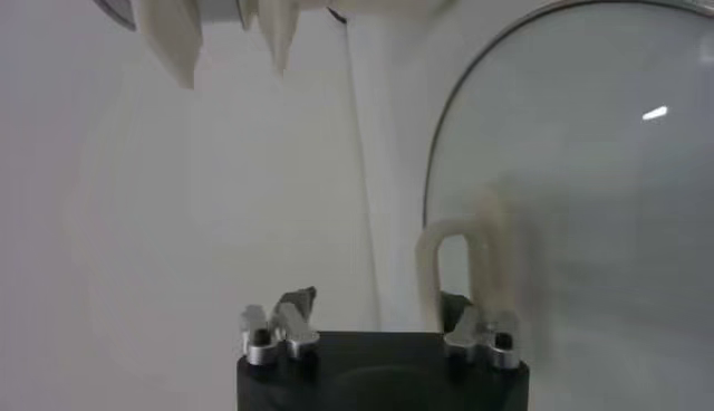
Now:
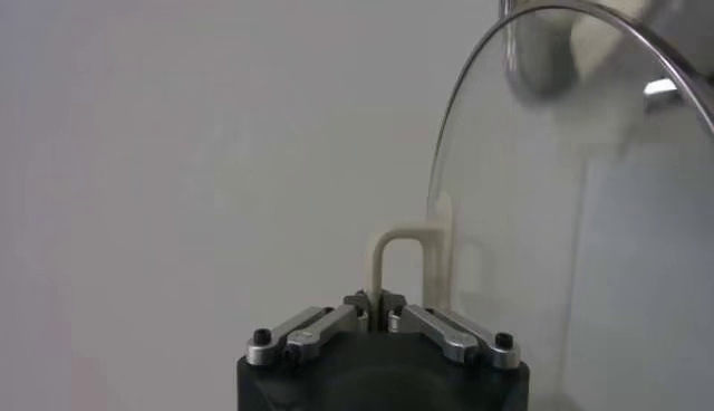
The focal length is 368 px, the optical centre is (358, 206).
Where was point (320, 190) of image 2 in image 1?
[42, 211]
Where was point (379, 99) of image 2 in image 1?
[103, 90]
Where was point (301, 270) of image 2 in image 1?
[33, 322]
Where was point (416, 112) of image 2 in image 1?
[153, 99]
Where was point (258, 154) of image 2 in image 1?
out of view
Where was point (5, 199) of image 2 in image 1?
out of view
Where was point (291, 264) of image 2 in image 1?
[15, 316]
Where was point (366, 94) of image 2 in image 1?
[84, 85]
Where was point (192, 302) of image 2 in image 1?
out of view
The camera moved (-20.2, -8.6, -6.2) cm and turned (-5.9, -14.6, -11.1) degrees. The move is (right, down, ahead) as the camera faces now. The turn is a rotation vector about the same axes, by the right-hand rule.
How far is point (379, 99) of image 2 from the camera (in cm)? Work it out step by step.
Same point in image 1: (103, 90)
Lens distortion: small
Without the rotation = (103, 90) rotated by (5.9, 14.6, 11.1) degrees = (242, 29)
Disparity in x = 242 - 379 = -137 px
Pixels from centre = 242 - 358 = -116 px
Depth = (focal length × move right - pixels from centre × move ahead) / disparity = (368 × (-20.2) - (-116) × (-6.2)) / (-137) = (-7433.6 - 719.2) / (-137) = -8152.8 / (-137) = 59.5 cm
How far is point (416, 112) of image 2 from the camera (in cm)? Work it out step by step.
Same point in image 1: (153, 99)
Lens distortion: small
Without the rotation = (153, 99) rotated by (5.9, 14.6, 11.1) degrees = (283, 42)
Disparity in x = 283 - 416 = -133 px
Pixels from centre = 283 - 358 = -75 px
Depth = (focal length × move right - pixels from centre × move ahead) / disparity = (368 × (-20.2) - (-75) × (-6.2)) / (-133) = (-7433.6 - 465) / (-133) = -7898.6 / (-133) = 59.4 cm
